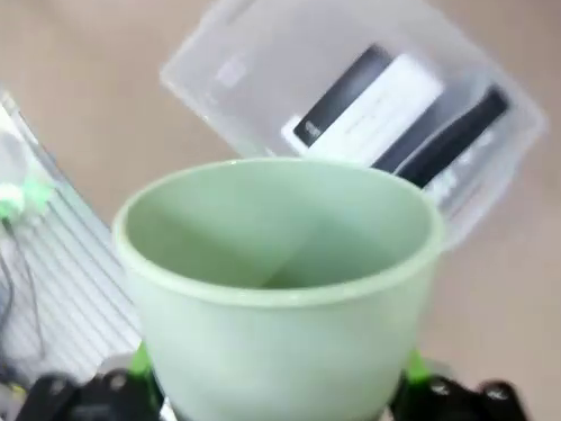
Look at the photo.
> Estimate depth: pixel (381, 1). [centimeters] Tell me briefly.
It's roughly 38 cm from the lens.
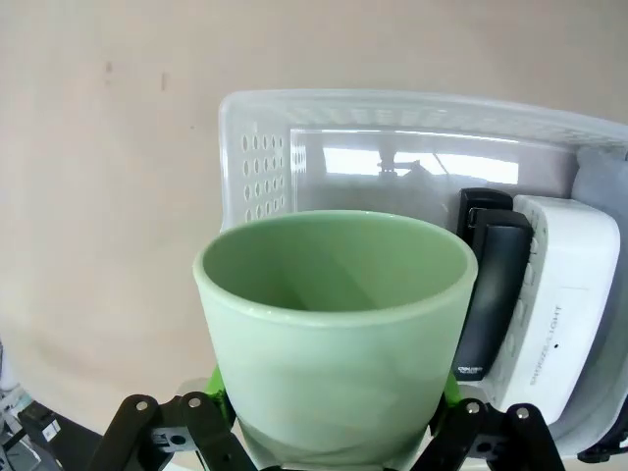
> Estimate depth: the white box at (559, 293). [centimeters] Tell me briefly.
It's roughly 14 cm from the lens.
